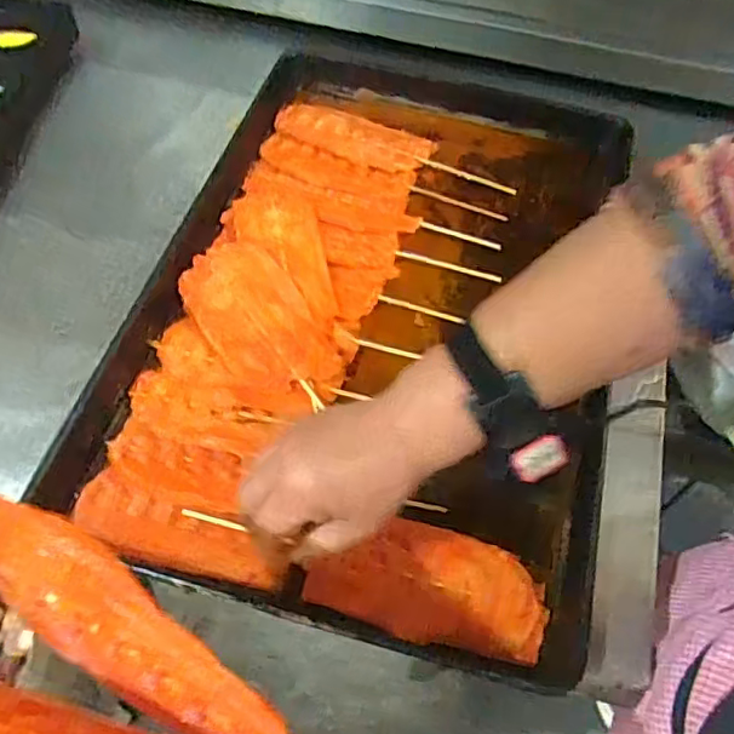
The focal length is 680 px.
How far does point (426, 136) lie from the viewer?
2.556 ft

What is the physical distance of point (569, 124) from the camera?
780mm

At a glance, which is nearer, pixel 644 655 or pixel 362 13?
pixel 644 655

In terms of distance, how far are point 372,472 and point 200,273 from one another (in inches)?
12.64

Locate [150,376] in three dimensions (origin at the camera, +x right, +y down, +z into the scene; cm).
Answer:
(-18.6, 0.8, 58.6)

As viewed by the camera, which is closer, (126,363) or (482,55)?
(126,363)

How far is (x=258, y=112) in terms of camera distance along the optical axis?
0.780 metres

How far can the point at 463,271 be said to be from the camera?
26.69 inches

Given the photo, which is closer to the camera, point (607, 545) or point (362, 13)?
point (607, 545)

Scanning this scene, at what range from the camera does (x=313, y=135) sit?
2.503 ft

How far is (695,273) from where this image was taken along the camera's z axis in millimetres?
322

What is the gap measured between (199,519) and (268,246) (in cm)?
27.1

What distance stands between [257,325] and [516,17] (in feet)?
1.834

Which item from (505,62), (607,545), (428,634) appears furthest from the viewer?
(505,62)

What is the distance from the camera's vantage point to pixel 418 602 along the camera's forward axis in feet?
1.611

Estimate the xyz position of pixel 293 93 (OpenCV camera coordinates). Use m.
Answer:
(-0.085, -0.316, 0.789)

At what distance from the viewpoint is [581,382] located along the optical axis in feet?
1.211

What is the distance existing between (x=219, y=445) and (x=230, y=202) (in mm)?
265

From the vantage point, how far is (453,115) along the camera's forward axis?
2.584 feet

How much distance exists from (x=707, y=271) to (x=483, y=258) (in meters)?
0.378

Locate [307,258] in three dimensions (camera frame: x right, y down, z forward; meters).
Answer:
(-0.058, -0.104, 0.656)

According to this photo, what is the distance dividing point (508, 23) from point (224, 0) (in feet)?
1.257

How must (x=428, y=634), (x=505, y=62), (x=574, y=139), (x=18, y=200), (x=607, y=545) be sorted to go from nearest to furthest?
(x=428, y=634) < (x=607, y=545) < (x=18, y=200) < (x=574, y=139) < (x=505, y=62)
